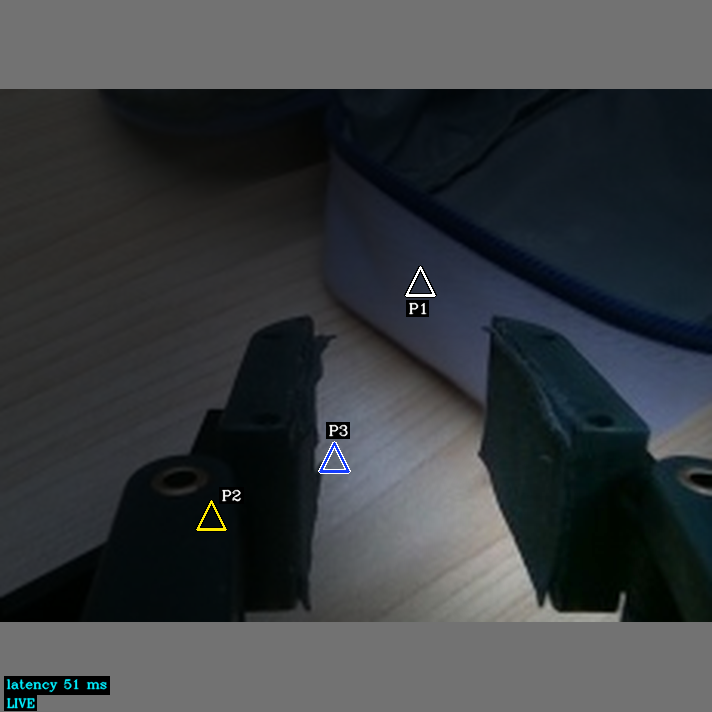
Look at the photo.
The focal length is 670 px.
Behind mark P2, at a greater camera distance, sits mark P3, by 89 millimeters.
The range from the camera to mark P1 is 148 millimeters.
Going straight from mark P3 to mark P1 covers 44 millimeters.
